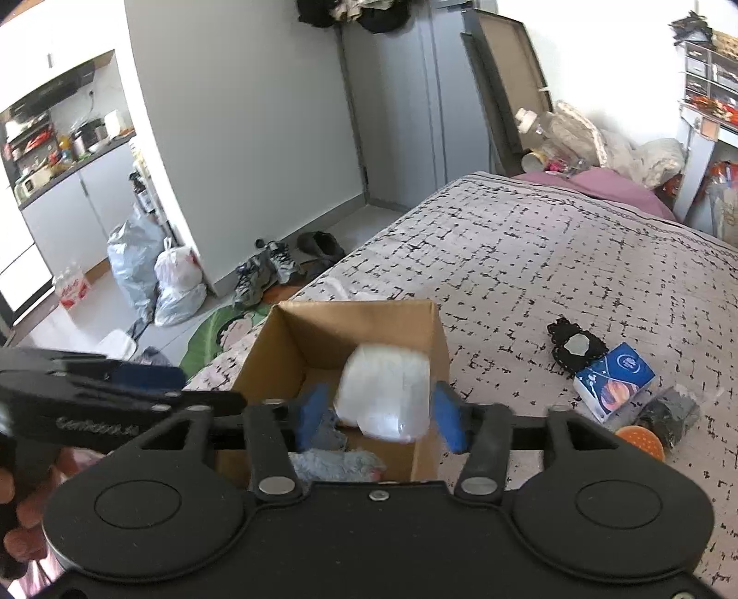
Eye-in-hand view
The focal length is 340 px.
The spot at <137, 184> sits 118.3 centimetres from the camera.
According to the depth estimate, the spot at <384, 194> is 168.0 centimetres from the camera.
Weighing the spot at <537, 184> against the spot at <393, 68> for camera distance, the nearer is the spot at <537, 184>.
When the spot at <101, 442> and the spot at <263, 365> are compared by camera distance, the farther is the spot at <263, 365>.
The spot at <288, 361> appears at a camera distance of 33.1 centimetres.
